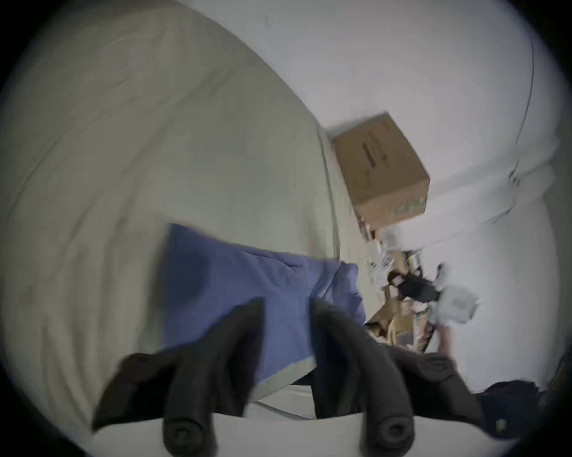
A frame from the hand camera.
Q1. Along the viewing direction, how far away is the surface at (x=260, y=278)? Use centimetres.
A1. Around 22.1cm.

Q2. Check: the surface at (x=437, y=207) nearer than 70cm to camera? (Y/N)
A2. N.

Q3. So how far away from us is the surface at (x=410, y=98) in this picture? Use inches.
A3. Around 31.3in.

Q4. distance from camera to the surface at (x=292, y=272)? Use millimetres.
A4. Around 280mm.

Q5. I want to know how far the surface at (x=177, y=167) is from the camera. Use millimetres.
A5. Around 169mm.

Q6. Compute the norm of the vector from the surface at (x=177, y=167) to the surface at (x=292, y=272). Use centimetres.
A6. Around 22.3cm.

